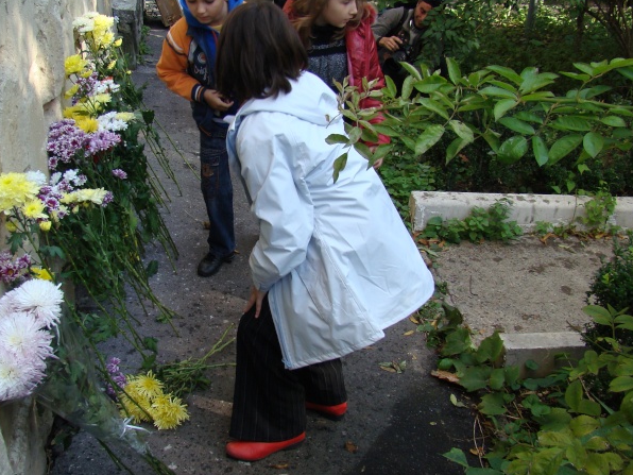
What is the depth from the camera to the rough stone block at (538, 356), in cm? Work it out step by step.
Edges: (504, 350), (586, 348)
Actual size across the line of sight: about 34.9 cm
Size in pixels = sqrt((586 - 504)^2 + (350 - 348)^2) = 82 px
Focal length: about 700 px
Distance = focal length * actual size / size in pixels = 700 * 34.9 / 82 = 297.9 cm
